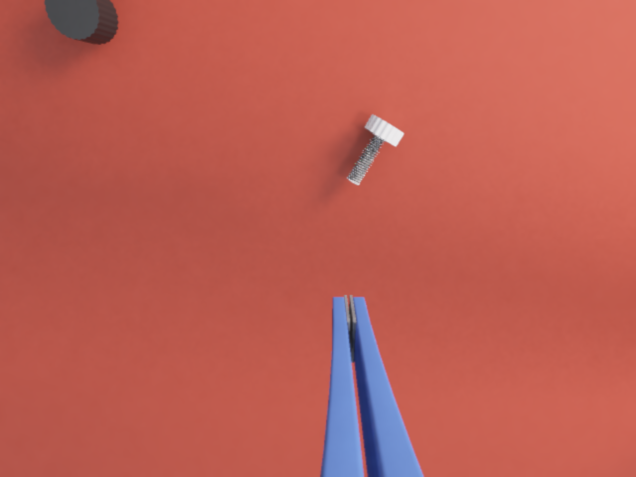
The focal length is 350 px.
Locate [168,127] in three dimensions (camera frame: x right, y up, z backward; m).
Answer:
(-0.082, 0.061, -0.193)

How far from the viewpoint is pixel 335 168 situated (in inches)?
7.85

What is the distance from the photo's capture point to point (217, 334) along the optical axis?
0.243 m

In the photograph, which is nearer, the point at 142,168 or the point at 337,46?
the point at 337,46

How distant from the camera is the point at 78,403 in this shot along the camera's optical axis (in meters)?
0.269

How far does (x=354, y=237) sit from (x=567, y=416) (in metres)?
0.219

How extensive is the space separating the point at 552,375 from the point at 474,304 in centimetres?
8.6

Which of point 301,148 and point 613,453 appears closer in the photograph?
point 301,148

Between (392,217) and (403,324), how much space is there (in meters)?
0.077

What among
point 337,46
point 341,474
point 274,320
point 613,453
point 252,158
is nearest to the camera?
point 341,474

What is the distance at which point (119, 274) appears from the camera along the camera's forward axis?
227 mm

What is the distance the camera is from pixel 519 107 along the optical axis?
0.186 m

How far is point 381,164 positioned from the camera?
19.8 cm

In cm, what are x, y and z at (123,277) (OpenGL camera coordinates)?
(-12.5, -2.5, -22.8)

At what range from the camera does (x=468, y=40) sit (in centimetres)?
17.5

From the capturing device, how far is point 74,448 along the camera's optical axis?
28.7 cm

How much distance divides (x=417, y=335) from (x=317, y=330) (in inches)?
2.69
